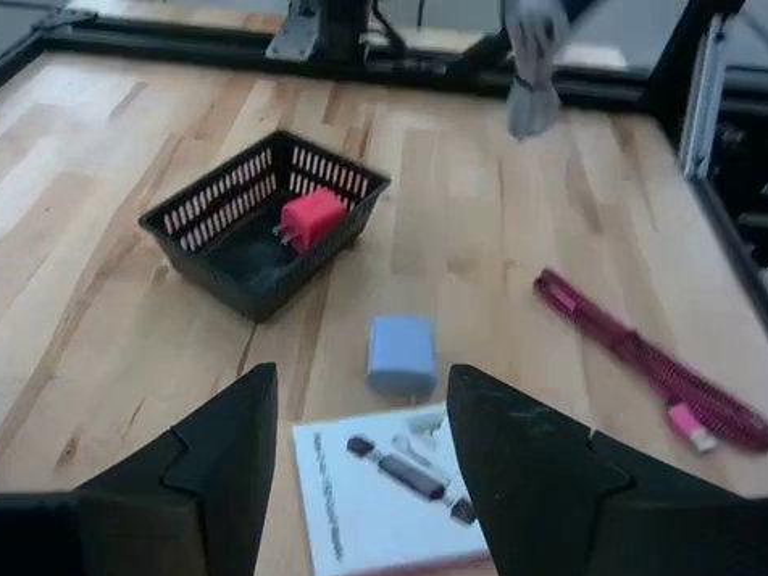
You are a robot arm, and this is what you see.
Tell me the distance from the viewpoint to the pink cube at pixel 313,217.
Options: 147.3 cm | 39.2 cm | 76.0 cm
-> 39.2 cm
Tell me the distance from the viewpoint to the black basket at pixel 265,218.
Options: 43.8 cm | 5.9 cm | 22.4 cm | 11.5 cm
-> 43.8 cm
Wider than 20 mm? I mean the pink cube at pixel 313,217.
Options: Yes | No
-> Yes
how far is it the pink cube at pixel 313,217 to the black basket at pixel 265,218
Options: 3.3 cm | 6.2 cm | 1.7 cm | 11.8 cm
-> 6.2 cm
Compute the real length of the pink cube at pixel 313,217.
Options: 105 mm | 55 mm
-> 55 mm
